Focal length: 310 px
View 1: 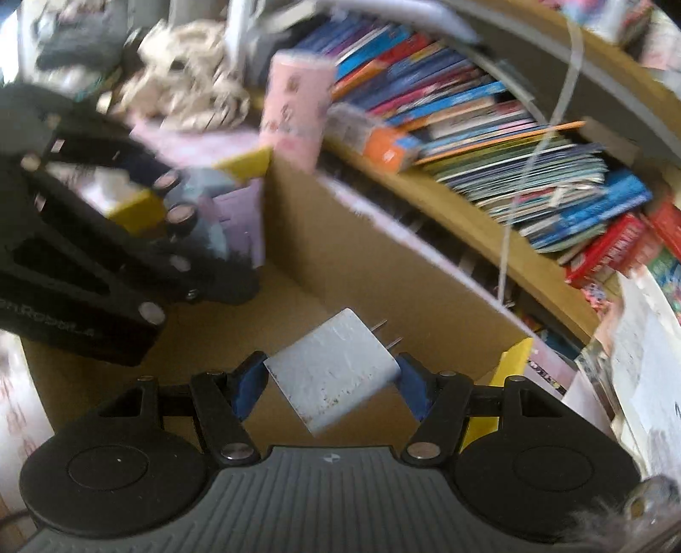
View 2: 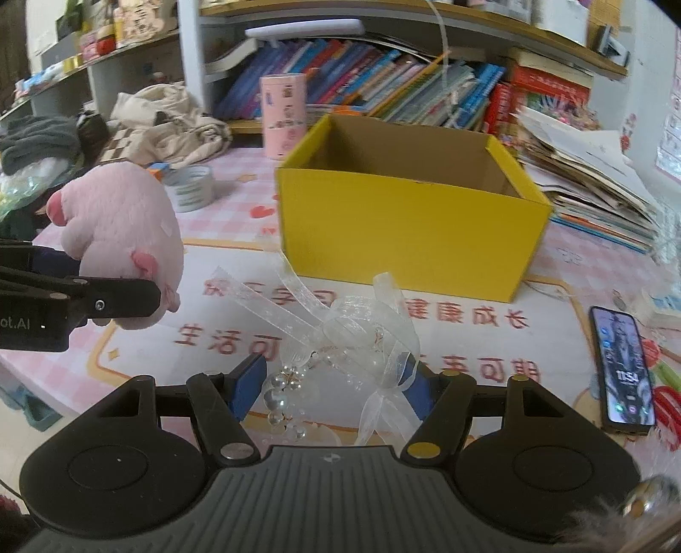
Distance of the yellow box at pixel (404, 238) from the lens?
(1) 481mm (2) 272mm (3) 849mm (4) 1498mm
2
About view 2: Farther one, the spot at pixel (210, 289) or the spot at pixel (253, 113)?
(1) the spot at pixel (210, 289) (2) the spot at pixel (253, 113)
2
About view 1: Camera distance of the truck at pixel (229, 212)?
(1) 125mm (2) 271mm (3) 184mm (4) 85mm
1
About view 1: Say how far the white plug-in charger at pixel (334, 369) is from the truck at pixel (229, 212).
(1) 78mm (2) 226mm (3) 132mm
1
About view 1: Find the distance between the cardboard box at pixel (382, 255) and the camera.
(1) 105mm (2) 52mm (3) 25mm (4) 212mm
4
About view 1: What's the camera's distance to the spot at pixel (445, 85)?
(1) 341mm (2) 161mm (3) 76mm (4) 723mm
1
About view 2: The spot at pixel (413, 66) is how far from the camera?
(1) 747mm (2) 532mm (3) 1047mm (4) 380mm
2
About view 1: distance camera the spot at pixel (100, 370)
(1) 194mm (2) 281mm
1
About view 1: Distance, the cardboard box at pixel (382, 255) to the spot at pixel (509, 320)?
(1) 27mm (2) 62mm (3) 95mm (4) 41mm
3
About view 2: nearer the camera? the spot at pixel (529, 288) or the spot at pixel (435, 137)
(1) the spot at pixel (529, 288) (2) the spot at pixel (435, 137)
1
